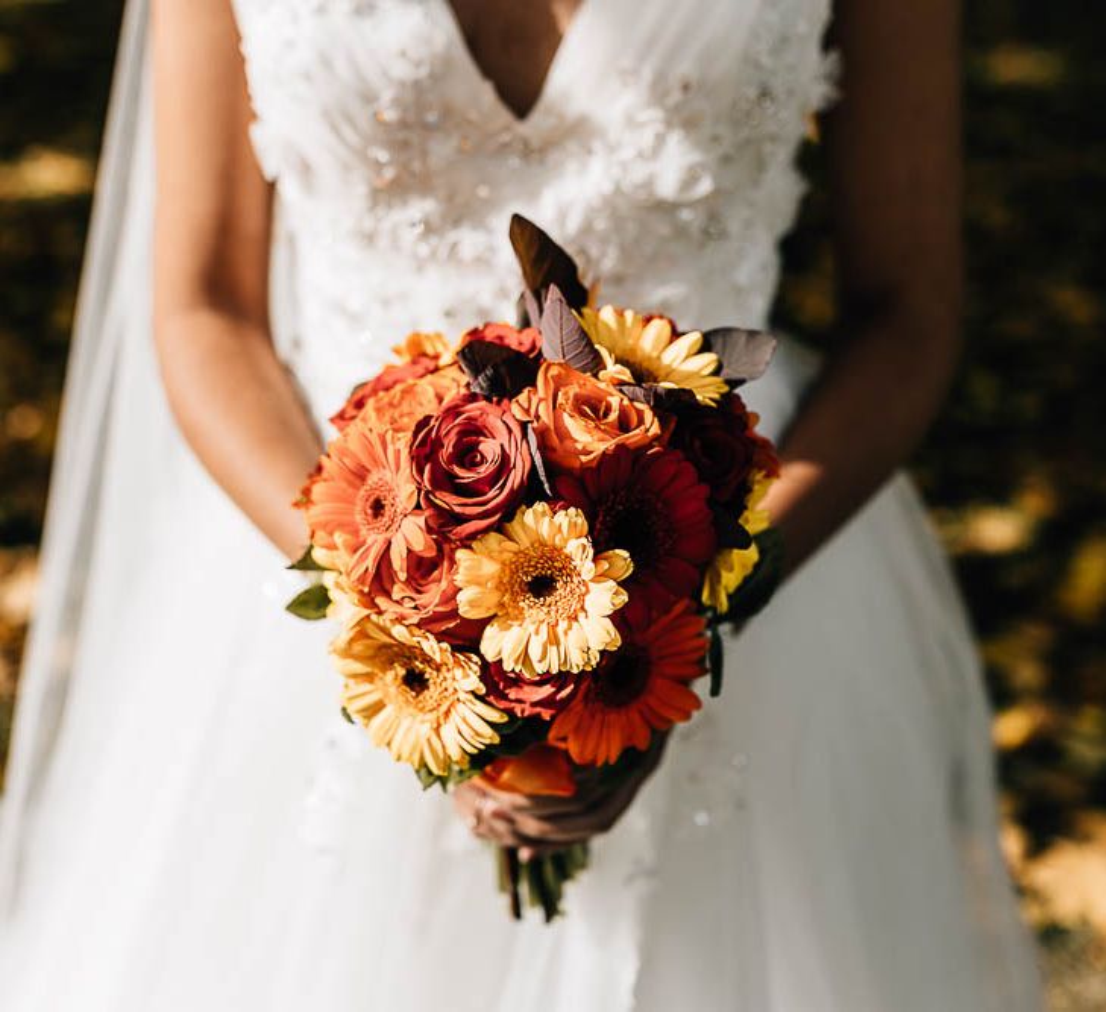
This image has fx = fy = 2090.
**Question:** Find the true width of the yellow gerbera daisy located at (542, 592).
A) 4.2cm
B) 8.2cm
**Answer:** B

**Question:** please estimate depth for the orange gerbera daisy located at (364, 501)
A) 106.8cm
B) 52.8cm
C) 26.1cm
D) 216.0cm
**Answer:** A

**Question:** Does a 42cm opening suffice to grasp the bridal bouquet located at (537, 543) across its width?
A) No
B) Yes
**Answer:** B

